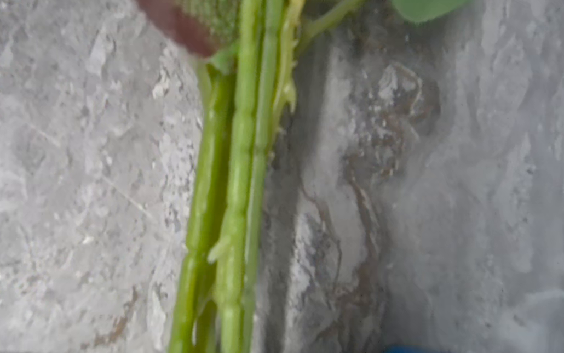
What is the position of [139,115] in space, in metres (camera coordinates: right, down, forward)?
(-0.039, -0.016, 0.097)

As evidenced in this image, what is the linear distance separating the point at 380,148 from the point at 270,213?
4.3cm

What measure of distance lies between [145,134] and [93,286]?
41 millimetres

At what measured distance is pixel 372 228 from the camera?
0.406 ft

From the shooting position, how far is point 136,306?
0.09 meters

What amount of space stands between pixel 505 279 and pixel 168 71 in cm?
12.9

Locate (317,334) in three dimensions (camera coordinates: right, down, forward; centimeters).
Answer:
(1.0, 4.4, 11.0)

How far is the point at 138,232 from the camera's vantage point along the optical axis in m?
0.09

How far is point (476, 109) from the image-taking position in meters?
0.15

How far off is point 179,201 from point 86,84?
3.8cm

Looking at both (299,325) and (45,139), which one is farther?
(299,325)

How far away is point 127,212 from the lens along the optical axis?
0.09 meters

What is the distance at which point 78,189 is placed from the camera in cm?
8.7

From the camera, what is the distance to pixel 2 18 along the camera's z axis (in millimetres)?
86

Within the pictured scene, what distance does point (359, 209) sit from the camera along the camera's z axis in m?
0.12

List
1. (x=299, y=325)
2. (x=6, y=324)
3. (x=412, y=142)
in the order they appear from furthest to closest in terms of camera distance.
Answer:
(x=412, y=142) → (x=299, y=325) → (x=6, y=324)

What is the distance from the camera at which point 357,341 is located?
115 millimetres

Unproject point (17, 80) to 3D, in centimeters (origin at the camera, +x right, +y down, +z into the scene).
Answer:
(-6.8, -2.4, 8.5)

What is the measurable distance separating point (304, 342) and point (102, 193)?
7.0 cm

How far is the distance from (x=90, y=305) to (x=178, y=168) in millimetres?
42

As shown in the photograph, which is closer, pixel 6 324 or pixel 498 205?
pixel 6 324

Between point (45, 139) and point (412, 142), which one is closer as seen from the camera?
point (45, 139)

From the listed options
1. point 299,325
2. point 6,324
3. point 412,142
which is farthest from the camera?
point 412,142
